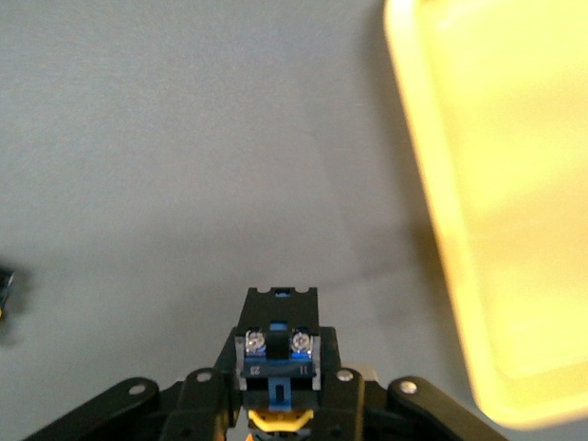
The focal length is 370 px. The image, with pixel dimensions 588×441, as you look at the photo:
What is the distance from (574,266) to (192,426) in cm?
29.4

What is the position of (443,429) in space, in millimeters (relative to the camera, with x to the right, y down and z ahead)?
(37, 52, 90)

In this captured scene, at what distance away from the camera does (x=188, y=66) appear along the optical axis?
0.764 ft

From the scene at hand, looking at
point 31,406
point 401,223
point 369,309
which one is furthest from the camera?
point 31,406

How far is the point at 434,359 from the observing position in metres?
0.296

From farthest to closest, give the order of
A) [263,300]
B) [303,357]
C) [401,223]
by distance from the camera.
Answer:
[401,223] → [263,300] → [303,357]

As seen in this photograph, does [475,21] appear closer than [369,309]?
Yes

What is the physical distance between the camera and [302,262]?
0.893 feet

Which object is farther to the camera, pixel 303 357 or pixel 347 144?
pixel 347 144

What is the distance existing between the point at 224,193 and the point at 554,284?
25.5 cm

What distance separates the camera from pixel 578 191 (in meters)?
0.249

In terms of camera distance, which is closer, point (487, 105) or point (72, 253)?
point (487, 105)

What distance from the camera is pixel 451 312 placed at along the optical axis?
282 millimetres

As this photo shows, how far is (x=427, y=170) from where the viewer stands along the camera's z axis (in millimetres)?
216

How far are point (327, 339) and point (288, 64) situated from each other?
170 mm

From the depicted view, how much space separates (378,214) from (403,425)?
172 mm

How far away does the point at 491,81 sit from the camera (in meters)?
0.228

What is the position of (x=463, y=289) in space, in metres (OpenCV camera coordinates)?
(0.113, 0.046, 0.242)

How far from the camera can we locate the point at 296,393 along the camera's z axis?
0.434 feet

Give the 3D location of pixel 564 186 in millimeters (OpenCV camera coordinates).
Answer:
(187, -24, 248)

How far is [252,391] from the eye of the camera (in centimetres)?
13.2

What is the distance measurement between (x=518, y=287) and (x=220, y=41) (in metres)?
0.273

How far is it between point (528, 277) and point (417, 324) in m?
0.089
